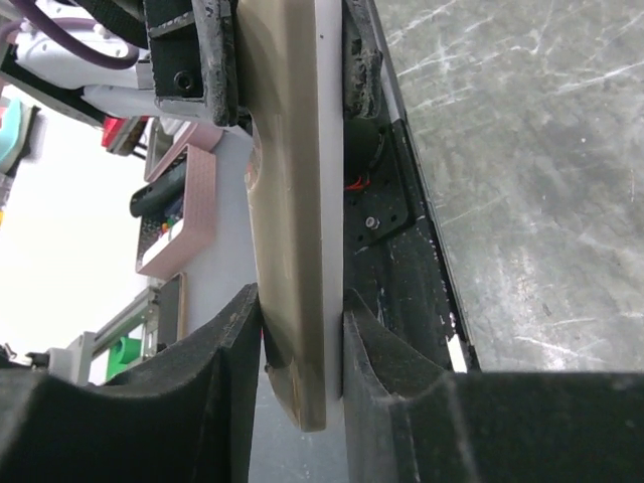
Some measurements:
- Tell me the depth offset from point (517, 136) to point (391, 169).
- About 77 mm.
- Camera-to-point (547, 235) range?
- About 293 mm.
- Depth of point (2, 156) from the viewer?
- About 2520 mm.
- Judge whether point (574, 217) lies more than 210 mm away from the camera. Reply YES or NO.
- YES.
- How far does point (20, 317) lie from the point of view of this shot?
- About 1822 mm.
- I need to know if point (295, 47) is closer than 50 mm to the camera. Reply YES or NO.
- NO.
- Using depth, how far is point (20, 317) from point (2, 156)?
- About 1233 mm.
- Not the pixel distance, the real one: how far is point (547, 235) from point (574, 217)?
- About 19 mm.
